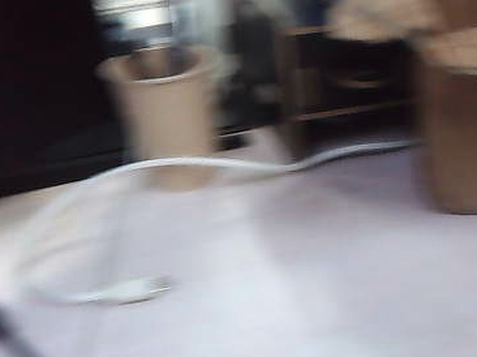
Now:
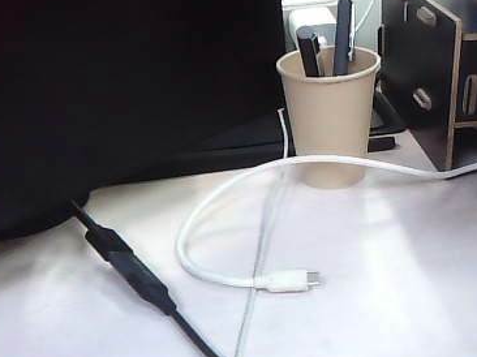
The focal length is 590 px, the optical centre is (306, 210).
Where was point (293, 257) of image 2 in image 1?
[142, 265]
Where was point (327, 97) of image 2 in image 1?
[162, 98]
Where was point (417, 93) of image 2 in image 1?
[262, 88]
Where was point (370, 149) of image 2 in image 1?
[221, 148]
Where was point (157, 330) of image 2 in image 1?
out of view
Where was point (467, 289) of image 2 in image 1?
[312, 276]
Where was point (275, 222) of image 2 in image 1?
[124, 230]
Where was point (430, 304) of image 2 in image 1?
[277, 294]
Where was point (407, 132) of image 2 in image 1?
[263, 127]
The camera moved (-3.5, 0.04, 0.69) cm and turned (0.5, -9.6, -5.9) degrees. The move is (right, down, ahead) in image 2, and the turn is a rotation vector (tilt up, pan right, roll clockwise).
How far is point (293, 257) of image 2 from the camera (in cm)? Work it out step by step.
In image 1: (142, 265)
Lens distortion: small
With the camera's turn undone = (142, 265) rotated by (-0.5, 9.6, 5.9) degrees = (240, 257)
Shift in x = 240 - 293 = -53 px
Pixels from centre = 240 - 306 = -66 px
Depth = (focal length · move right - pixels from centre · move ahead) / shift = (590 · (-3.5) - (-66) · 0.69) / (-53) = (-2065 - (-45.54)) / (-53) = -2019.46 / (-53) = 38.1 cm
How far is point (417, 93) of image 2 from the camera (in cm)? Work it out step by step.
In image 1: (262, 88)
Lens distortion: small
With the camera's turn undone = (262, 88) rotated by (-0.5, 9.6, 5.9) degrees = (373, 94)
Shift in x = 373 - 417 = -44 px
Pixels from centre = 373 - 306 = 67 px
Depth = (focal length · move right - pixels from centre · move ahead) / shift = (590 · (-3.5) - 67 · 0.69) / (-44) = (-2065 - 46.23) / (-44) = -2111.23 / (-44) = 48.0 cm
